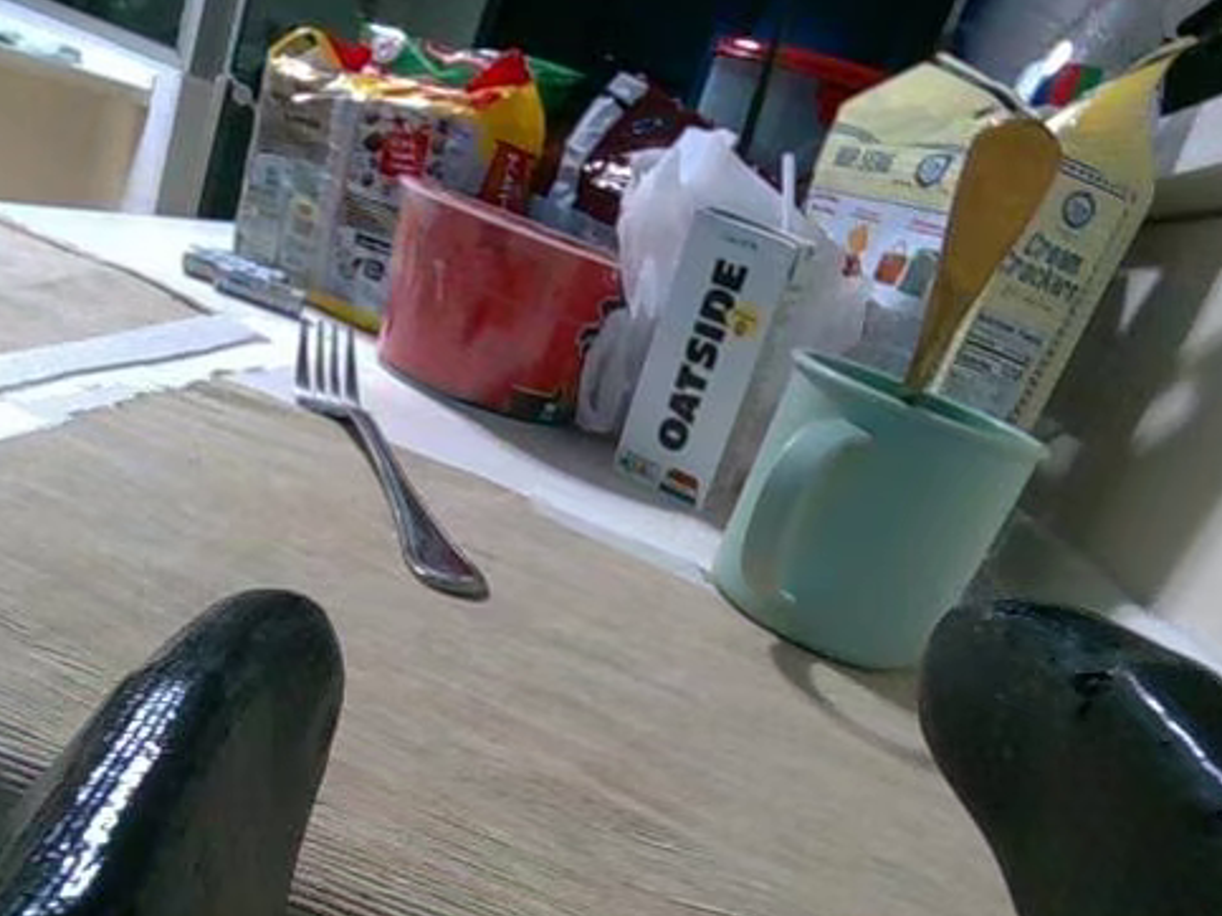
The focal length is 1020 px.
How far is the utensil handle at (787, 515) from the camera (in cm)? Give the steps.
Physical size ≈ 5.6 cm
Opposite edges: (752, 585), (837, 421)
Size in pixels = √((837 - 752)² + (585 - 421)²) = 185 px
Distance from the camera = focal length · physical size / size in pixels = 1020 · 5.6 / 185 = 30.9 cm
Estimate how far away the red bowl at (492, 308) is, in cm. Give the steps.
Physical size ≈ 10.0 cm
Opposite edges: (391, 272), (589, 343)
Size in pixels = √((589 - 391)² + (343 - 272)²) = 210 px
Distance from the camera = focal length · physical size / size in pixels = 1020 · 10.0 / 210 = 48.6 cm
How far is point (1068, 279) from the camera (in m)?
0.425
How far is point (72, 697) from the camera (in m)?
0.164
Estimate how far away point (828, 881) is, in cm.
19.1
